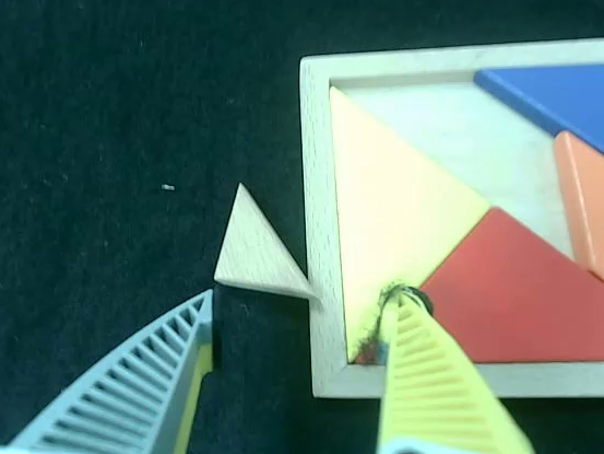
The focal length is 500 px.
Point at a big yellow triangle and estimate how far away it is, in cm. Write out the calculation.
Location: (405, 212)
Opposite edges: (339, 223), (484, 214)
Span in the image = sqrt((484 - 339)^2 + (223 - 214)^2) = 145 px
Real span: about 4.5 cm
Depth = focal length * real span / span in the image = 500 * 4.5 / 145 = 15.5 cm
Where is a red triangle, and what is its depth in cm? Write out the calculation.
Location: (512, 300)
Opposite edges: (484, 361), (562, 254)
Span in the image = sqrt((562 - 484)^2 + (361 - 254)^2) = 132 px
Real span: about 4.1 cm
Depth = focal length * real span / span in the image = 500 * 4.1 / 132 = 15.5 cm
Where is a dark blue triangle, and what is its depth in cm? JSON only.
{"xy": [558, 97], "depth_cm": 17.1}
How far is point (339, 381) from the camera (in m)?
0.146
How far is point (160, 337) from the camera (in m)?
0.110
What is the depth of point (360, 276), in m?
0.155
